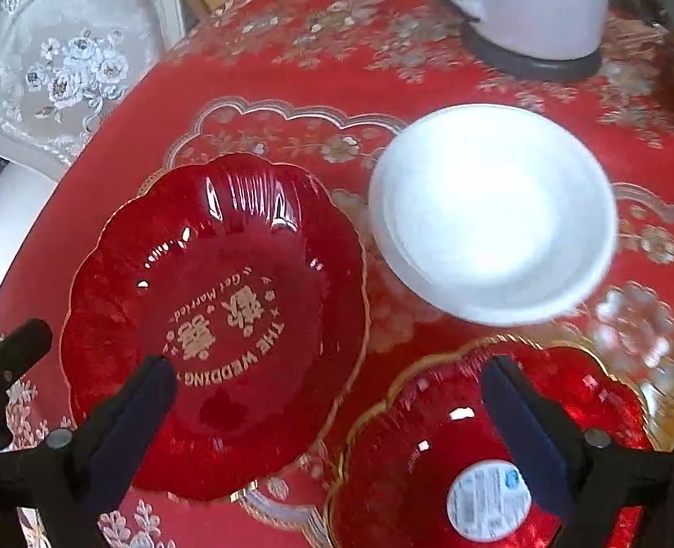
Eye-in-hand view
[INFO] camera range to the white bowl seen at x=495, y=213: 21.5 centimeters
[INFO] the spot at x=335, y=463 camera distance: 18.6 centimeters
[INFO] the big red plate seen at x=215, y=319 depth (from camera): 23.7 centimeters
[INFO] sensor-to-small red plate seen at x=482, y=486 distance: 16.1 centimeters
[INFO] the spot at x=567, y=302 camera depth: 14.8 centimeters
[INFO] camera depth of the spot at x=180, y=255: 25.5 centimeters
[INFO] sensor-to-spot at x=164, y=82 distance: 38.8 centimeters
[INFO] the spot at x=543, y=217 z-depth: 20.1 centimeters
